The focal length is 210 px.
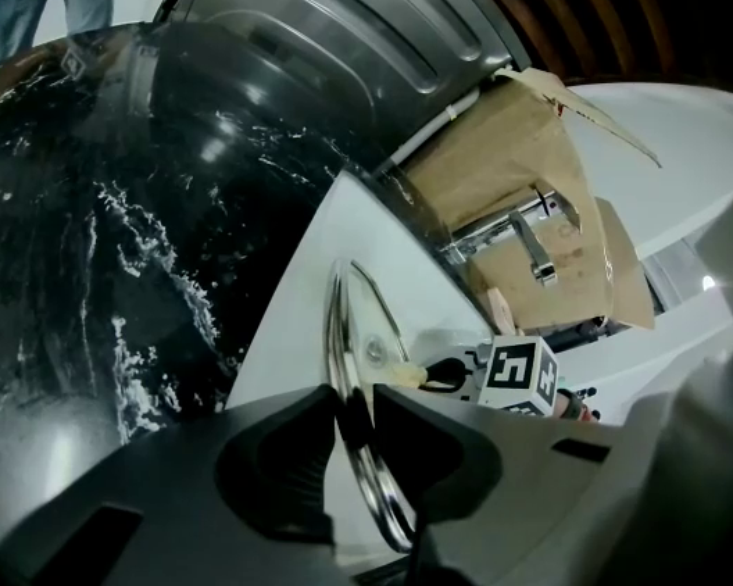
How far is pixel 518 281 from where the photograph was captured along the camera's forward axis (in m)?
0.400

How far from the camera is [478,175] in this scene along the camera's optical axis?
0.284 m

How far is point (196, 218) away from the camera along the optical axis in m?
0.064

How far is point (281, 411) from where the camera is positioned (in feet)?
0.214

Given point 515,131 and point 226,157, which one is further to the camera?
point 515,131

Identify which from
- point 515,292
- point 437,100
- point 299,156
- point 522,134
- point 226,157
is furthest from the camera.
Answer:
point 515,292

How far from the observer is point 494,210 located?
288 mm

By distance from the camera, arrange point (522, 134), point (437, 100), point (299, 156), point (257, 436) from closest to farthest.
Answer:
point (257, 436)
point (299, 156)
point (522, 134)
point (437, 100)

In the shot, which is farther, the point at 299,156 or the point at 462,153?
the point at 462,153

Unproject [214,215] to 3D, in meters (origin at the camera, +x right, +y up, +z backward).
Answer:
(-0.062, 0.032, -0.070)

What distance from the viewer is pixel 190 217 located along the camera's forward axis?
0.204 ft

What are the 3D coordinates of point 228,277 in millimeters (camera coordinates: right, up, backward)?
(-51, 6, -68)

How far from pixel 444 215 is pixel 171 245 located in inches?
14.88

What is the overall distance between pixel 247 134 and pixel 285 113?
0.211 feet

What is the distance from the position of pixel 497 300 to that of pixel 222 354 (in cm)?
47.4

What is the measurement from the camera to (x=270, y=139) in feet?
0.356

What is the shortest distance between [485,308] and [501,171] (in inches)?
9.13

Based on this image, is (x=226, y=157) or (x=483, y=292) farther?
(x=483, y=292)

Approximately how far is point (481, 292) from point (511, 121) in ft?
0.954

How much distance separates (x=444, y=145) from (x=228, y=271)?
0.427 m

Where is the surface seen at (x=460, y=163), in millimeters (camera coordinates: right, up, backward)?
(161, 216, -304)

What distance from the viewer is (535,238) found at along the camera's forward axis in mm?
214

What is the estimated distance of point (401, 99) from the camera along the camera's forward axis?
0.283 m
